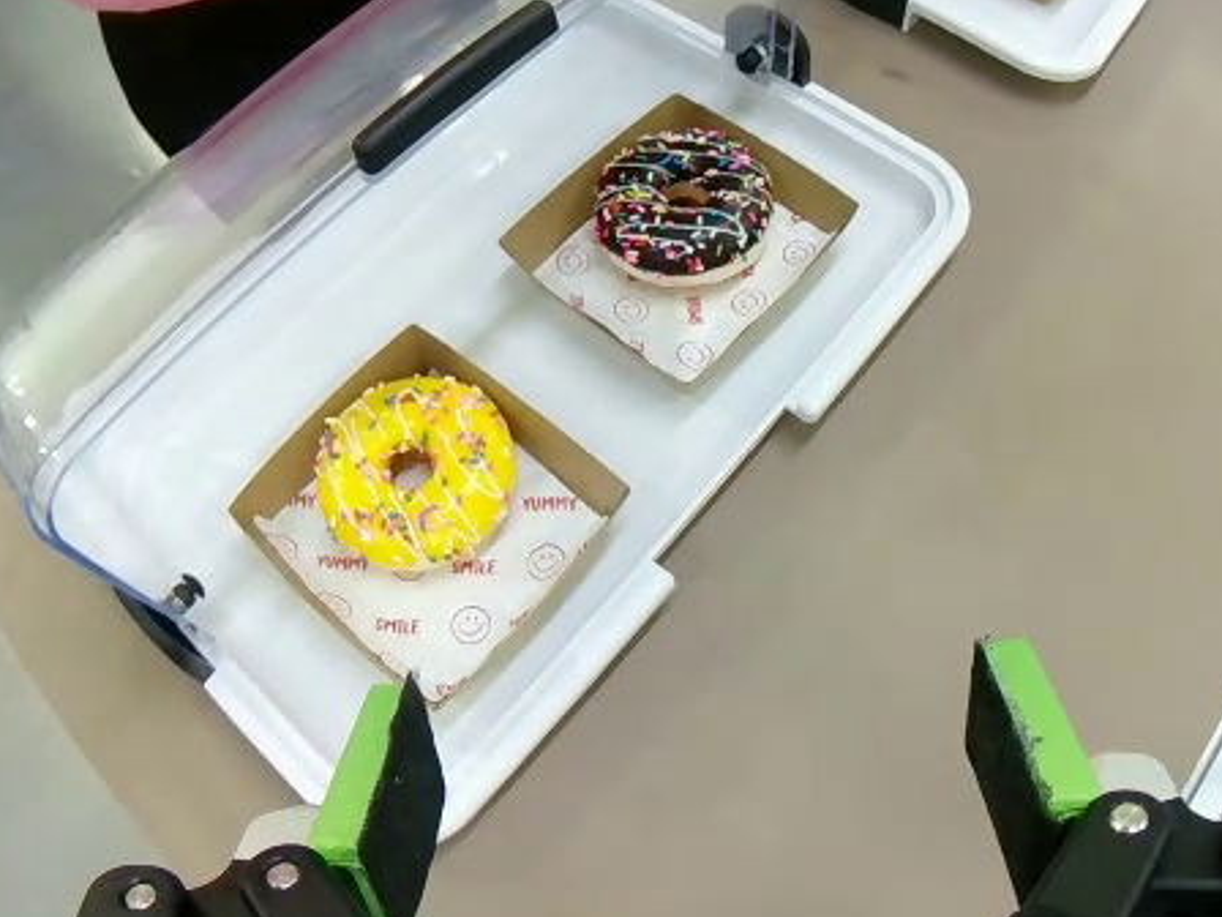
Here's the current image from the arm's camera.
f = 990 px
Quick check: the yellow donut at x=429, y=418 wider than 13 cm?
No
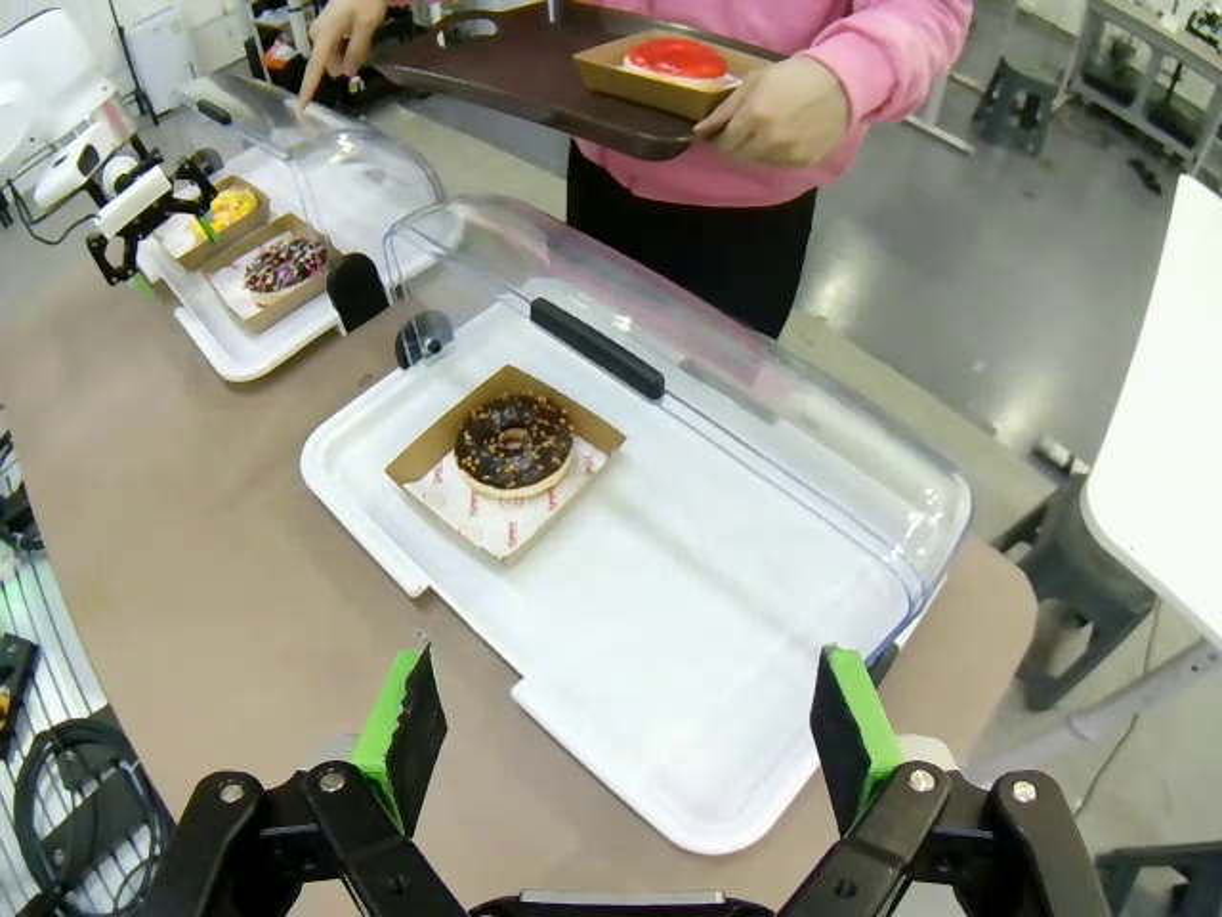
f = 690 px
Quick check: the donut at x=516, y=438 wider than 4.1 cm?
Yes
